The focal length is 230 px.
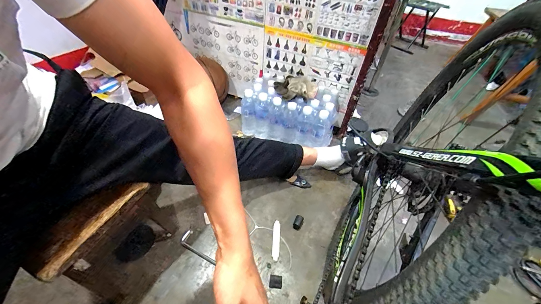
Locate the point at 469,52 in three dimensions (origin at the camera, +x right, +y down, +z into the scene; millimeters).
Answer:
(442, -222, 507)

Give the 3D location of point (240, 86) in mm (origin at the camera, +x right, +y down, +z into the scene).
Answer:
(-157, -345, 1194)

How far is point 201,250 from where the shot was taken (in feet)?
2.178

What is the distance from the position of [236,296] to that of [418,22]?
276.4 centimetres

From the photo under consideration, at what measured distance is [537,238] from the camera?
0.183 meters

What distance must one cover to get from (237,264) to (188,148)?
0.539 feet

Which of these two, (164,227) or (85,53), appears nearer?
(164,227)

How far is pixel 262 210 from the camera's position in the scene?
31.45 inches

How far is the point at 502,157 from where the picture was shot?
0.171 metres

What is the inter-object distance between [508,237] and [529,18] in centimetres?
38.1

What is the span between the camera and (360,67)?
0.886 metres

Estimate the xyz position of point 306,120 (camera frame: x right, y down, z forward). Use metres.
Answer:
(0.142, -0.124, 0.897)

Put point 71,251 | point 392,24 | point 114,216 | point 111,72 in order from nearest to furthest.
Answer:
point 71,251, point 114,216, point 111,72, point 392,24

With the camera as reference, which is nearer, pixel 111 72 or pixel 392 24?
pixel 111 72

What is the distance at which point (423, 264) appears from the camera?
0.742 feet

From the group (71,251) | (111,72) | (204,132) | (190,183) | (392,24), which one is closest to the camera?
(204,132)

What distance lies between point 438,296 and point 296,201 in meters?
0.607

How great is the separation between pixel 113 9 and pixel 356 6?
81.9 cm

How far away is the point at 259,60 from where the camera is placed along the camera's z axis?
3.498 feet

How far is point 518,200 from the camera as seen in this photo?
0.600 feet

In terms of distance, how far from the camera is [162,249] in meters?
0.667

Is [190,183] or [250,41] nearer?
[190,183]

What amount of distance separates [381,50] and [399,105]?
83.6 centimetres
